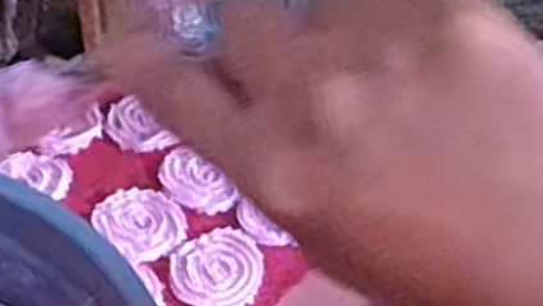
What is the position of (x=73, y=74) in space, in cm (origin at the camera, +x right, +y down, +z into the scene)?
(-5.8, -2.3, 26.8)

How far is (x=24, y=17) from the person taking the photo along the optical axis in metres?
0.883

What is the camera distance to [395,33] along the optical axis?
209 mm

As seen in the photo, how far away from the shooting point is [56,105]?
0.271 m

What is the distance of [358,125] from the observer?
0.213 meters

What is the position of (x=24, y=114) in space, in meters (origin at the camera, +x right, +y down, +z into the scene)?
(-0.075, -0.012, 0.277)

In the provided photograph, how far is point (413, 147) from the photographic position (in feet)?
0.701

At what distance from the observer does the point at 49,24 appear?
3.127 ft

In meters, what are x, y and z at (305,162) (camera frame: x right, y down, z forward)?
(0.008, 0.002, 0.216)

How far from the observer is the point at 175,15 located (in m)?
1.077

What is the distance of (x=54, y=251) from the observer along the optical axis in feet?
1.881

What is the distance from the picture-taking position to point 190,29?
1.082m
